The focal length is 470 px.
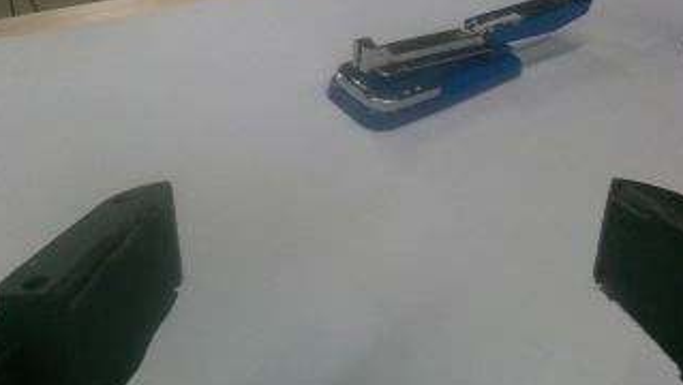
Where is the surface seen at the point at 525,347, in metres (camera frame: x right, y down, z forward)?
(0.067, 0.056, 0.171)

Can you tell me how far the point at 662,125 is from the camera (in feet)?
0.923

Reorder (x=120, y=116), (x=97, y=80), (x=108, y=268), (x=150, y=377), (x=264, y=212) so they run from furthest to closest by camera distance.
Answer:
1. (x=97, y=80)
2. (x=120, y=116)
3. (x=264, y=212)
4. (x=150, y=377)
5. (x=108, y=268)

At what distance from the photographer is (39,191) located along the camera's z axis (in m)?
0.217

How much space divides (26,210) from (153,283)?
0.169 metres

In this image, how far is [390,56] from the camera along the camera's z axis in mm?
262

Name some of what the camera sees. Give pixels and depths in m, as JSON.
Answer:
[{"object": "stapler", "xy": [461, 60], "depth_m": 0.291}]

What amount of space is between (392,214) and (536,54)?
0.690ft

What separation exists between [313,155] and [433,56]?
0.100m

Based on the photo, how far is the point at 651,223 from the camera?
77mm

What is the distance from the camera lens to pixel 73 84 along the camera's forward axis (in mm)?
284

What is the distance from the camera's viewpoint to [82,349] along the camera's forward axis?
0.063 m

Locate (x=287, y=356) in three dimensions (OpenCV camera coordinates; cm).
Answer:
(-1.9, 5.7, 16.4)

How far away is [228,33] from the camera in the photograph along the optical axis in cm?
34.7

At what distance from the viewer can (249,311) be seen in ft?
0.580

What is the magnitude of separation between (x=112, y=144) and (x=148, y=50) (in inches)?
4.21

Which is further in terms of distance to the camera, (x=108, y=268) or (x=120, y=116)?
(x=120, y=116)

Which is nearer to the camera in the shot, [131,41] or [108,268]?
[108,268]
